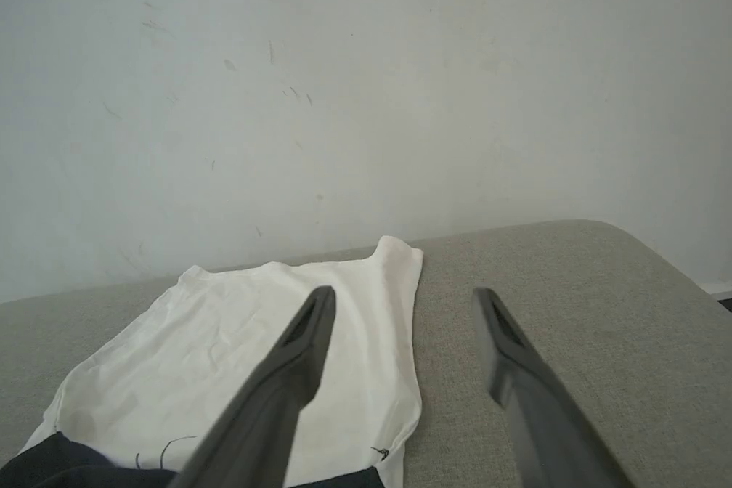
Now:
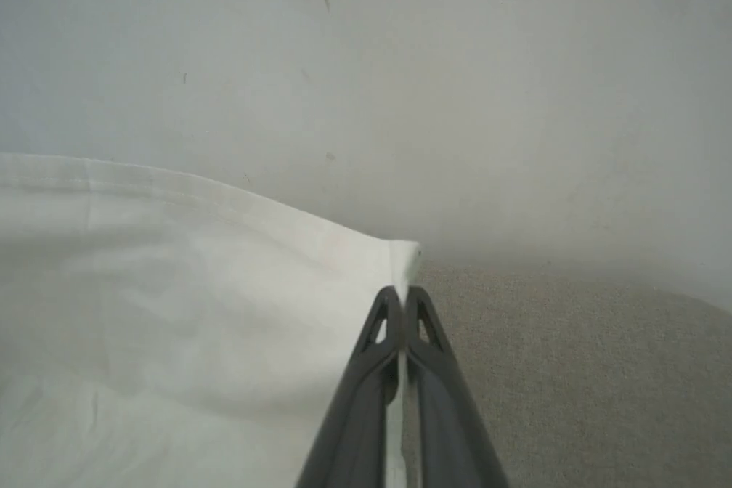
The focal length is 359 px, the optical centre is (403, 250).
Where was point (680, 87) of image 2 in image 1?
[521, 95]
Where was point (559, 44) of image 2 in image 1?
[453, 87]
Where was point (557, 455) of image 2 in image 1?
[516, 276]
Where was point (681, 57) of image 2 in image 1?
[516, 80]
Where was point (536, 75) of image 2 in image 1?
[446, 106]
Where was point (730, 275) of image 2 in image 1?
[605, 204]
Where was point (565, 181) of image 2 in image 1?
[482, 166]
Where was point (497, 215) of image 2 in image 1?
[448, 201]
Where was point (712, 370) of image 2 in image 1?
[596, 234]
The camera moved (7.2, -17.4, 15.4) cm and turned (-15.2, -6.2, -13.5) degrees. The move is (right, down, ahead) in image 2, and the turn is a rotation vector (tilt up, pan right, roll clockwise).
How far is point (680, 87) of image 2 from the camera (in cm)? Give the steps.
Same point in image 1: (521, 95)
Lens distortion: too large to triangulate
Depth ≈ 27.9 cm
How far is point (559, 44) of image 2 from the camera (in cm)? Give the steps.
Same point in image 1: (453, 87)
Lens distortion: small
Corrected for the turn = (453, 87) rotated by (15.2, 6.2, 13.5) degrees = (564, -28)
Shift in y = -28 - 44 = -72 px
Pixels from centre = -28 - 250 = -278 px
Depth = (focal length · move down - pixels from centre · move ahead) / shift = (359 · (-17.4) - (-278) · 15.4) / (-72) = (-6246.6 - (-4281.2)) / (-72) = -1965.4 / (-72) = 27.3 cm
